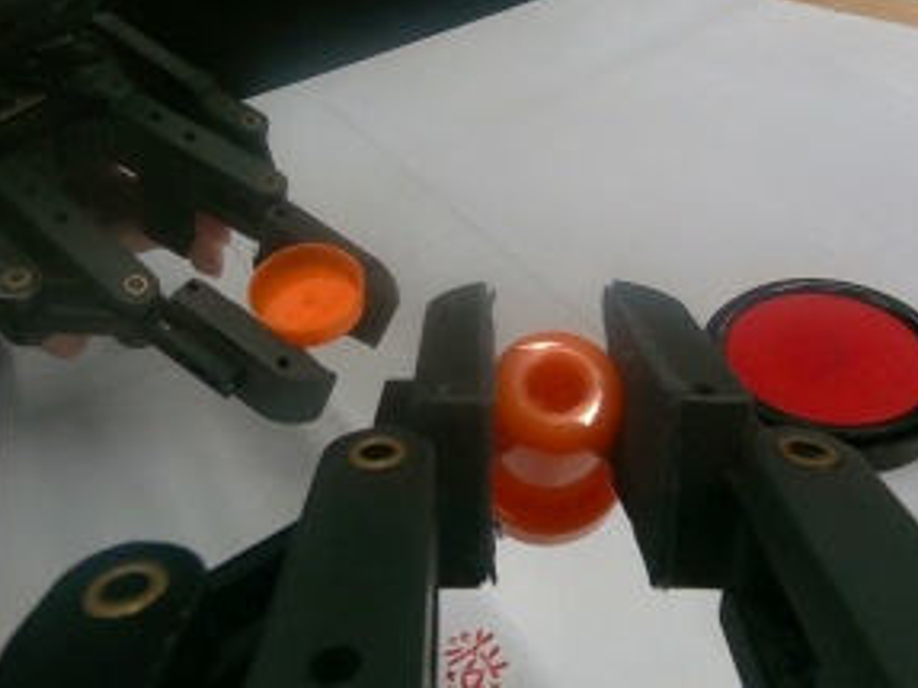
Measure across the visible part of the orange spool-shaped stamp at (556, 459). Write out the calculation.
Physical size ~ 2.8 cm
Endpoints: (554, 543), (561, 335)
Size in the image = sqrt((561 - 554)**2 + (543 - 335)**2) = 208 px
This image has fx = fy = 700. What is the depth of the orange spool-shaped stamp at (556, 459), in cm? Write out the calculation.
Depth = focal length * physical size / size in the image = 700 * 2.8 / 208 = 9.4 cm
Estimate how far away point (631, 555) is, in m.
0.177
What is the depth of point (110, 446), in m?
0.237
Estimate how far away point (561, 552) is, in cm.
18.1
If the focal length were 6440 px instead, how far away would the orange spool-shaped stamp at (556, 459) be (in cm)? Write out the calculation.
Depth = focal length * physical size / size in the image = 6440 * 2.8 / 208 = 86.7 cm
